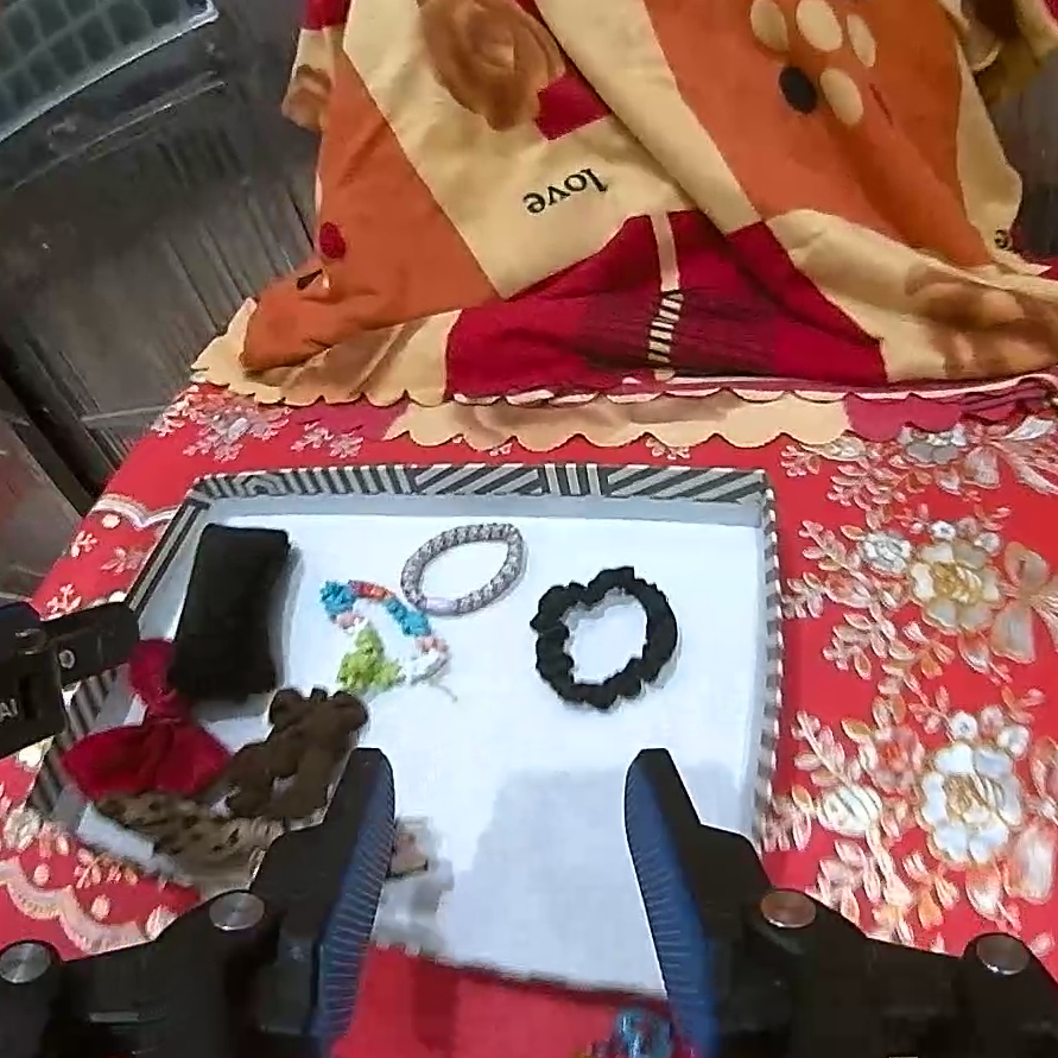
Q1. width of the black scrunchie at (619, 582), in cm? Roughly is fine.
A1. 6

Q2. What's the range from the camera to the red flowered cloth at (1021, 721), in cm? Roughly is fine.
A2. 25

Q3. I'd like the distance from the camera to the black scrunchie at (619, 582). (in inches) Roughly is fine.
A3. 13

